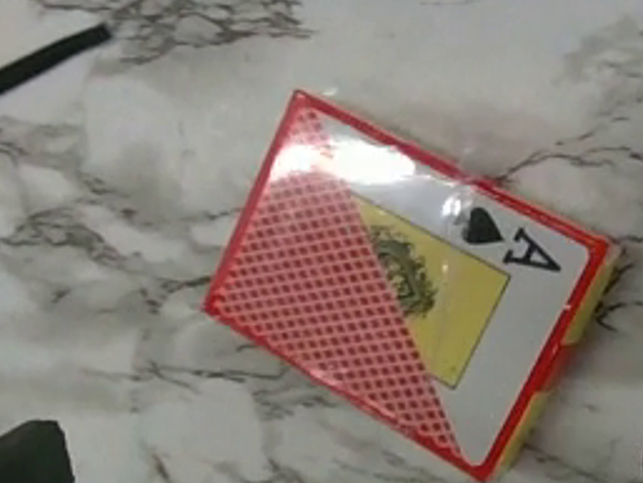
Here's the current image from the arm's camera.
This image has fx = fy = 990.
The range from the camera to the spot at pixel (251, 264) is 26 cm.
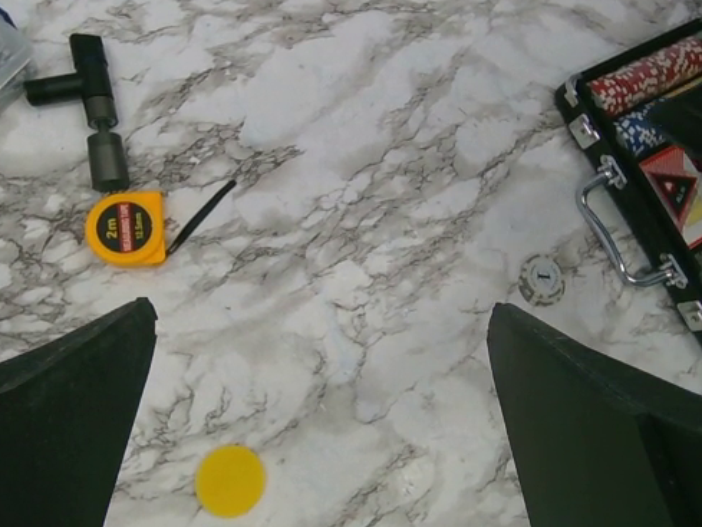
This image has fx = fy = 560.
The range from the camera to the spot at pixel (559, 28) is 57 cm.
